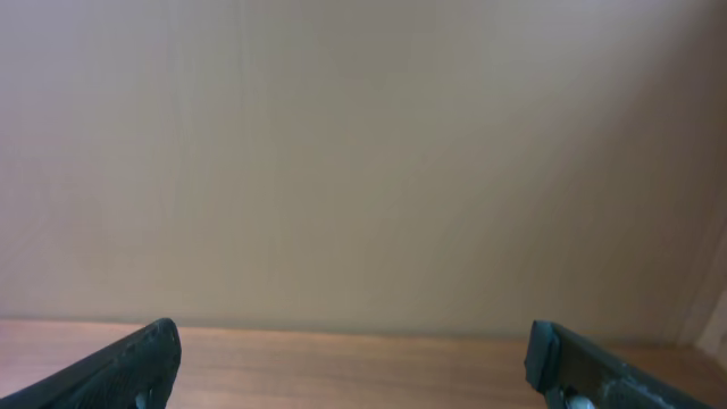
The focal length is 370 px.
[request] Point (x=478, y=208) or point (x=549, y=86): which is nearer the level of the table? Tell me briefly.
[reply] Point (x=478, y=208) is lower.
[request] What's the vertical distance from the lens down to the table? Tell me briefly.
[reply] It's 46.7 cm up.
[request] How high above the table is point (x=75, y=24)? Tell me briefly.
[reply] Its height is 50.7 cm.
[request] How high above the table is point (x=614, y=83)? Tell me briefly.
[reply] It's 43.3 cm up.
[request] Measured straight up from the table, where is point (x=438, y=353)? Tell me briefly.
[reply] Its height is 0.0 cm.
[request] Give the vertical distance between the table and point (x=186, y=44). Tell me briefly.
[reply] It's 48.2 cm up.
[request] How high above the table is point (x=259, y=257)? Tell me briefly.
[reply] Its height is 14.5 cm.
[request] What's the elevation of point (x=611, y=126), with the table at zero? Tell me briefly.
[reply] Its height is 37.5 cm.
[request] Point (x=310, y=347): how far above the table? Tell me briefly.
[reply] It's 0.0 cm up.
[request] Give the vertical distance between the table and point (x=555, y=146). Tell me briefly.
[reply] Its height is 34.5 cm.
